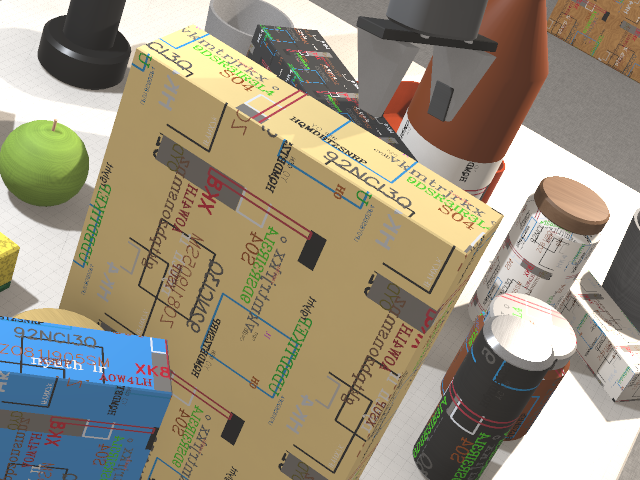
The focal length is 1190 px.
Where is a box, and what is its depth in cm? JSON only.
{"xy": [267, 264], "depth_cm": 62.9}
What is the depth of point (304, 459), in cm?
67.0
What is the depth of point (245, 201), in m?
0.619
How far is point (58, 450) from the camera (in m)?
0.594
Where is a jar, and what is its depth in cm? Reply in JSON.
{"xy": [545, 245], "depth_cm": 96.1}
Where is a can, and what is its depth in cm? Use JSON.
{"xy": [483, 399], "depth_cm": 81.0}
